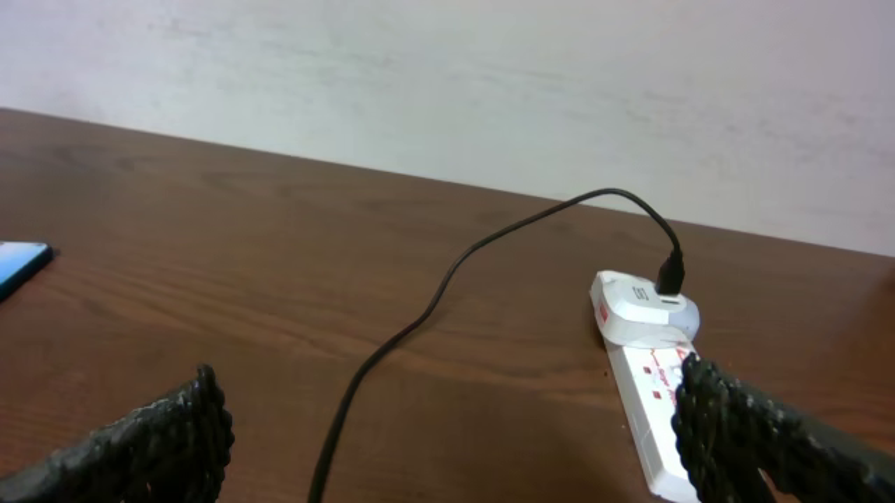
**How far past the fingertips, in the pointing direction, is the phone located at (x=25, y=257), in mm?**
That'd be 250 mm.

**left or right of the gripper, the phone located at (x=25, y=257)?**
For the phone located at (x=25, y=257), it's left.

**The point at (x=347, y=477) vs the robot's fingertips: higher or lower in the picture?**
In the picture, the point at (x=347, y=477) appears lower than the robot's fingertips.

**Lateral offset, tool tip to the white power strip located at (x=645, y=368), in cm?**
About 14.0 cm right, I think.

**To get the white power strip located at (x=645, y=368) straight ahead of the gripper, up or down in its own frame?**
The gripper should go down.

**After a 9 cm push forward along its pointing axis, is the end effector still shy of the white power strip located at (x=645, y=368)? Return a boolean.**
True

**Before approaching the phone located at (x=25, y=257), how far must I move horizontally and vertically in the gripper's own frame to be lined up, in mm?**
You'd move 335 mm left and 84 mm down.

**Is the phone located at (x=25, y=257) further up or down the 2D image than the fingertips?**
In the 2D image, the phone located at (x=25, y=257) appears further up.

